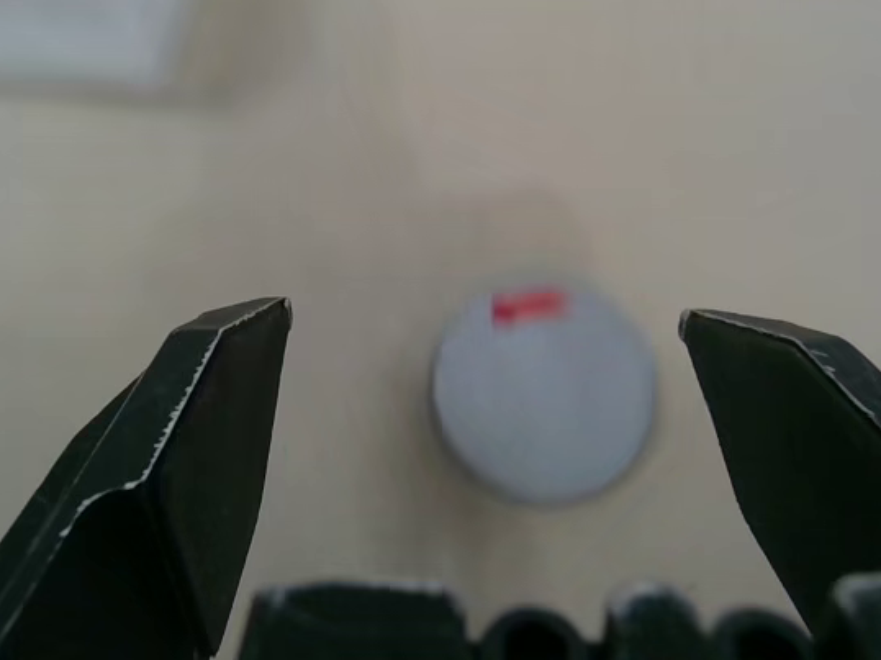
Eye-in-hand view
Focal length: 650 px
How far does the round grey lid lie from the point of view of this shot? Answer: It's about 129 millimetres away.
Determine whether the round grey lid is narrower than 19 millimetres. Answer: No
